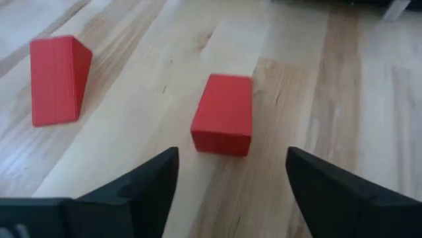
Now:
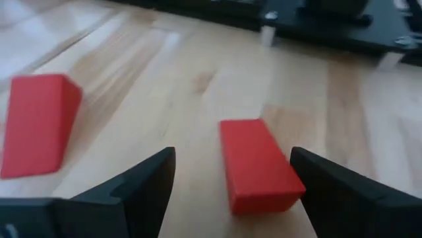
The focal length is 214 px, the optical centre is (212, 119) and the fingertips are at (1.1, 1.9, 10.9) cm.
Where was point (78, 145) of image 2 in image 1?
[91, 100]
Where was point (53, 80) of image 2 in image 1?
[64, 43]
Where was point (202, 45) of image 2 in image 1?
[203, 3]
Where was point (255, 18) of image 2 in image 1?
out of view
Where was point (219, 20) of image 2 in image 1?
out of view
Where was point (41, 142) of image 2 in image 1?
[60, 97]
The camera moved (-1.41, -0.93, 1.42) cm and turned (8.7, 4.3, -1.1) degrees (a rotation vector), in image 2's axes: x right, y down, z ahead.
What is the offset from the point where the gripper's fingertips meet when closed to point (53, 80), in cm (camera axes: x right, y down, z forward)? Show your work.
Match in image 1: (64, 43)
Lens distortion: small
With the camera's turn undone = (64, 43) rotated by (-8.7, -4.3, 1.1) degrees = (47, 72)
Disparity in y = 72 - 80 = -8 px, too small to triangulate
Depth by eye: about 13.1 cm
Right of the camera: about -9.9 cm
Down from the camera: about -2.4 cm
From the fingertips = (right, down, depth) - fingertips = (-9.9, -2.4, 13.1) - (1.1, 1.9, 10.9) = (-11.0, -4.3, 2.2) cm
Between the fingers? no
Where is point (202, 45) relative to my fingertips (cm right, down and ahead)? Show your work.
Match in image 1: (203, 3)
Lens distortion: small, but the shift is too small to rely on once the turn is undone
Depth by eye: about 20.9 cm
Right of the camera = (x - centre x) * depth / focal length = (202 - 212) * 20.9 / 214 = -1.0 cm
Down from the camera = (y - centre y) * depth / focal length = (45 - 119) * 20.9 / 214 = -7.2 cm
From the fingertips = (right, down, depth) - fingertips = (-1.0, -7.2, 20.9) - (1.1, 1.9, 10.9) = (-2.1, -9.1, 10.0) cm
Between the fingers? no
